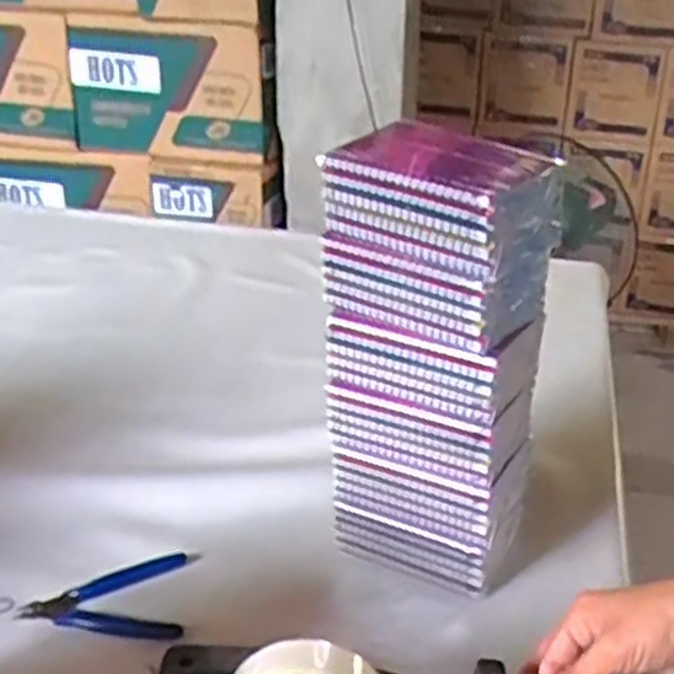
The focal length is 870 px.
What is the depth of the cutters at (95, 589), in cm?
66.2
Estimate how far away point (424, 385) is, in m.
0.580
